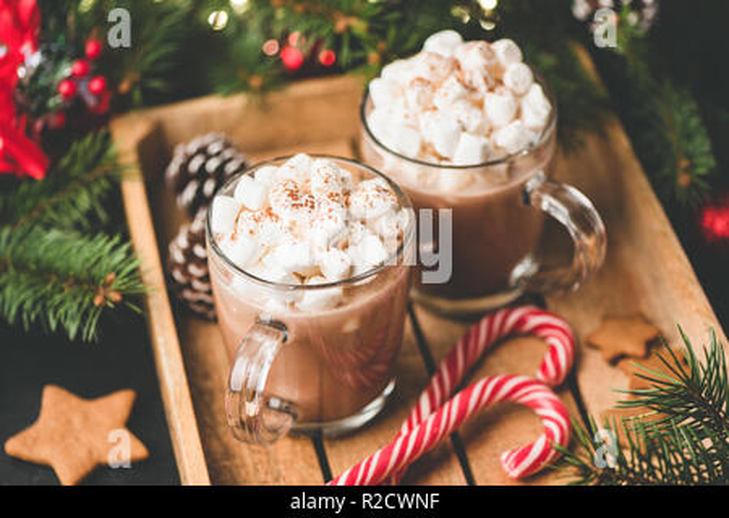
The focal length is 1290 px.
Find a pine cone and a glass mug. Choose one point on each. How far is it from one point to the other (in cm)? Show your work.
Pine cone: pixel (191, 267), depth ~ 58.8 cm
Glass mug: pixel (310, 342), depth ~ 52.1 cm
Difference in the image plane ~ 6.4 cm
Depth difference = 58.8 - 52.1 = 6.7 cm
Straight-line distance = sqrt(difference in the image plane**2 + depth difference**2) = sqrt(6.4**2 + 6.7**2) = 9.3 cm
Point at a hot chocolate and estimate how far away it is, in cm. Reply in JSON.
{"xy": [316, 282], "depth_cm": 50.5}
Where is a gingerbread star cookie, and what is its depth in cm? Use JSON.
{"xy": [624, 337], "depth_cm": 58.7}
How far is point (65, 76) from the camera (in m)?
0.62
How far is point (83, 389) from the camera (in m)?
0.59
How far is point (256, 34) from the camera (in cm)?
66.2
